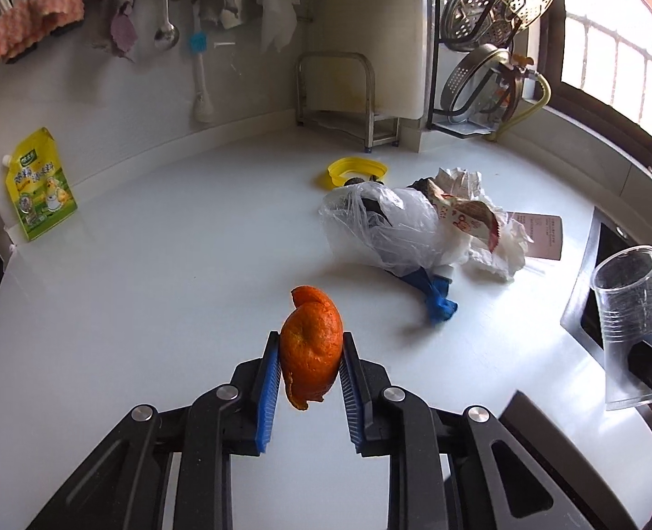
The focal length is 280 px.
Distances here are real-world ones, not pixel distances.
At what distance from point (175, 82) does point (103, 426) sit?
51.5 centimetres

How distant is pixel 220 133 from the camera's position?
482mm

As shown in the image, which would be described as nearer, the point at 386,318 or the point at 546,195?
the point at 386,318

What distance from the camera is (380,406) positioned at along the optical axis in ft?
0.25

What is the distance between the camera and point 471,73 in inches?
12.31

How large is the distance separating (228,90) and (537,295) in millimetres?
577

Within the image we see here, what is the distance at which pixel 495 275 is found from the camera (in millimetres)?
239

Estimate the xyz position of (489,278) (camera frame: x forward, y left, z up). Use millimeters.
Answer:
(236, -156, -12)

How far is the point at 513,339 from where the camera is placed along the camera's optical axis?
18.7cm

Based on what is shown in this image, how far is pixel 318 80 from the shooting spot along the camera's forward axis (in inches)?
17.94

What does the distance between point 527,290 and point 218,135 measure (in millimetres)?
555

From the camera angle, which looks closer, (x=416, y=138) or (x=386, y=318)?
(x=386, y=318)

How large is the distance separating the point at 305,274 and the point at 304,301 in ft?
0.41

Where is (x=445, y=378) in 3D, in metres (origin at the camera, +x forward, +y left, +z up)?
(0.169, -0.083, -0.076)

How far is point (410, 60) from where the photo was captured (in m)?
0.30

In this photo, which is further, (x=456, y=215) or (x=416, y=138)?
(x=416, y=138)

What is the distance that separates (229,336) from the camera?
194mm

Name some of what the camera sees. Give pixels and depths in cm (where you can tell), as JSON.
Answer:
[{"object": "cup", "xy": [629, 323]}, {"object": "snack wrapper", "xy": [466, 218], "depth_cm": 20.0}, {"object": "yellow ring", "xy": [357, 167]}, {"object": "clear plastic bag", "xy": [378, 229]}, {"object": "paper card", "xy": [539, 235], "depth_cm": 24.3}, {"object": "white counter", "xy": [149, 284], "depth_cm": 22.9}]
